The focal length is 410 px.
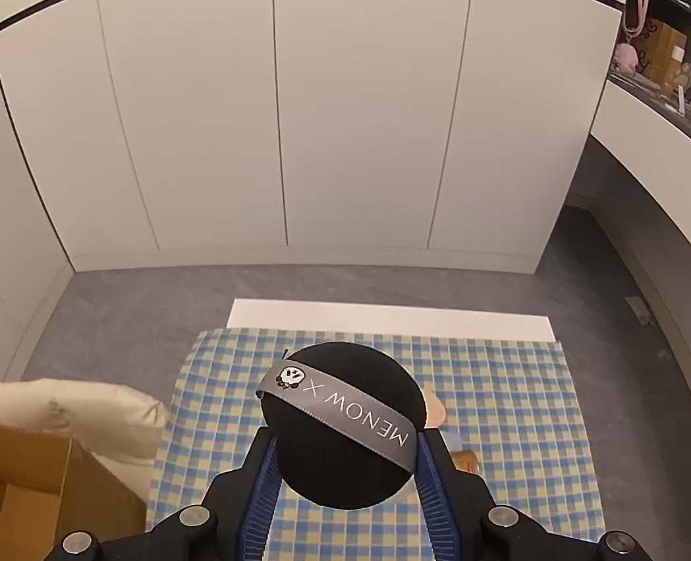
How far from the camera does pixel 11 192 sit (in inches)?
38.50

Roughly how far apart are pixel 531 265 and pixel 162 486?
1.39 meters

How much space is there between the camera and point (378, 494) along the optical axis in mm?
108

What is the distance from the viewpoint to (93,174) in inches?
43.66

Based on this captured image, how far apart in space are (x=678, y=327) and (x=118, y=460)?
177.7 centimetres

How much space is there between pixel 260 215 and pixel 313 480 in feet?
4.00

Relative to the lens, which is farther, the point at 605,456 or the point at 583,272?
the point at 583,272

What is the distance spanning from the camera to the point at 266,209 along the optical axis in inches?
49.29

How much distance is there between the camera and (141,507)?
40.4 cm

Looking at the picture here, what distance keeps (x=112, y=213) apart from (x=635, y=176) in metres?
1.58

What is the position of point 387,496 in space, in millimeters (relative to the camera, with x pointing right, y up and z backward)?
(13, -64, -108)

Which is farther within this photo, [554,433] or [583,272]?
[583,272]

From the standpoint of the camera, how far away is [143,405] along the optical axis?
455 mm

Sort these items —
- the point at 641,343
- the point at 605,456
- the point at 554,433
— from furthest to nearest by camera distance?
the point at 641,343 > the point at 605,456 > the point at 554,433

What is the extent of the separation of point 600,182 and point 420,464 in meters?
2.16

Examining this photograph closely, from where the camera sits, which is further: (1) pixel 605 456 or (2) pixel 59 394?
(1) pixel 605 456

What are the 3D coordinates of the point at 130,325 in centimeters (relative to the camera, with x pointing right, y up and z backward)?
(-71.4, -13.0, -120.6)

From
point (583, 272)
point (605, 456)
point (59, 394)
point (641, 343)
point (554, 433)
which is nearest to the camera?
point (59, 394)

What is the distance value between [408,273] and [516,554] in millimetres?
1364

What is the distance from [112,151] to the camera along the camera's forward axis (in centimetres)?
106.6

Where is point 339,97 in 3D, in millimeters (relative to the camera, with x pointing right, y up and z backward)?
(-15, 490, -1001)

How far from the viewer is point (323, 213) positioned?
126.5 centimetres

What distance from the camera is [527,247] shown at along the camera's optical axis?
135.2 centimetres
